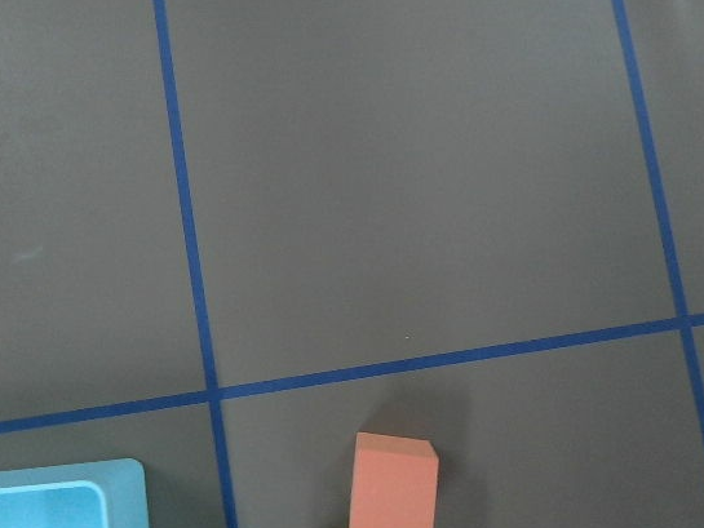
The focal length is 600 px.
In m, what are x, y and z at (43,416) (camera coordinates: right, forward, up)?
(-0.260, 0.502, -0.129)

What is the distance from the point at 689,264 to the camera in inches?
19.97

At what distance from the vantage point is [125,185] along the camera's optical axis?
0.512m

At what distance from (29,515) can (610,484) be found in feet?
1.573

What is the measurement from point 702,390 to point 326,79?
1.345ft

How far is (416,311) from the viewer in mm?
506

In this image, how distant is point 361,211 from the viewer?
510 mm

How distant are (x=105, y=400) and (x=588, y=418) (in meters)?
0.403

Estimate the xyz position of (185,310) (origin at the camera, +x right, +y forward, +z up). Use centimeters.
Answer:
(-14.1, 50.6, -3.9)

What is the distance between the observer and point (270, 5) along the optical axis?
52.1cm

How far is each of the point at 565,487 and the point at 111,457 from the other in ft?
1.232

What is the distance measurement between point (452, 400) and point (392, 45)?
307 mm

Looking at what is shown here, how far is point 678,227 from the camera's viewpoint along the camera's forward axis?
0.509 meters

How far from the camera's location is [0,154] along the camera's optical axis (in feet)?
1.688

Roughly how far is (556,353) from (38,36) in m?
0.524

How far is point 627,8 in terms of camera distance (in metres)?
0.520

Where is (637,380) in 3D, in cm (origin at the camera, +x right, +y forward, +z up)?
(23.7, 50.2, -9.7)

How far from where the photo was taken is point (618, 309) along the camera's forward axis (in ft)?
1.661
